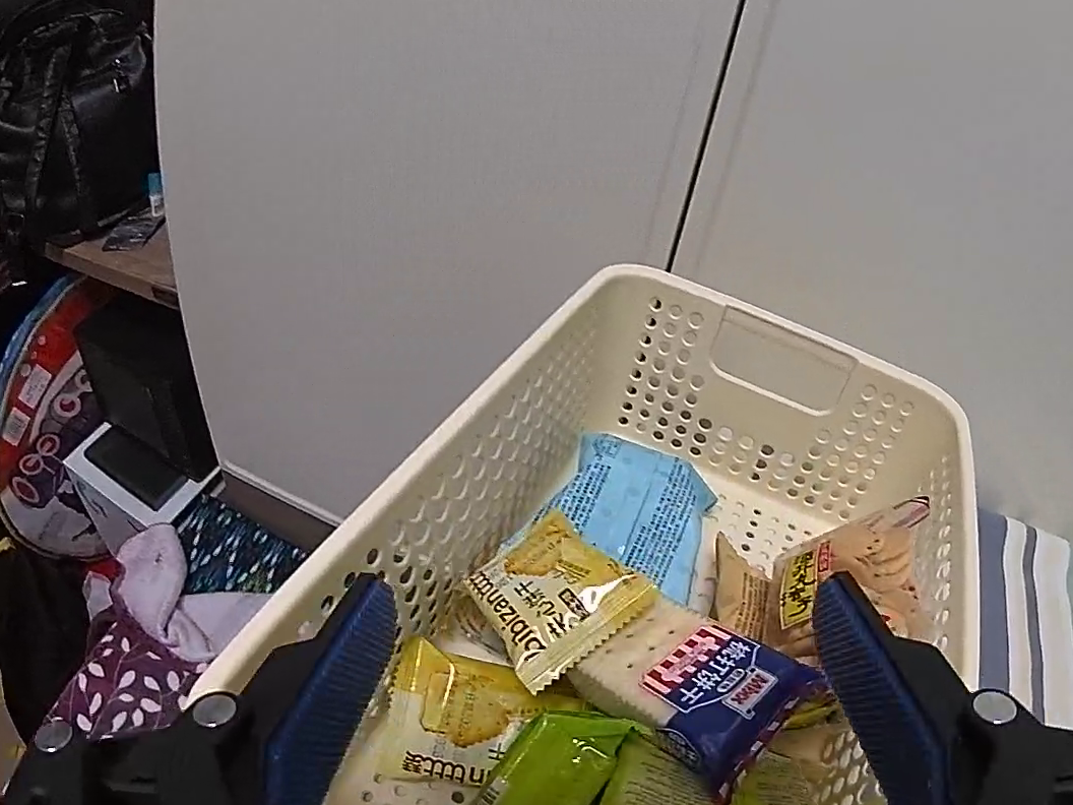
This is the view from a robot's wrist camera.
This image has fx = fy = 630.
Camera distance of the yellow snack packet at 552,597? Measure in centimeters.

Around 20.2 centimeters.

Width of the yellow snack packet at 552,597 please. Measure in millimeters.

45 millimeters wide.

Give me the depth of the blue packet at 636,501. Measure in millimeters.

That's 274 millimeters.

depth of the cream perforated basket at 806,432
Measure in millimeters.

It's 306 millimeters away.

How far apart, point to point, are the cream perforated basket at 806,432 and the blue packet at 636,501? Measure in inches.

Roughly 3.9 inches.

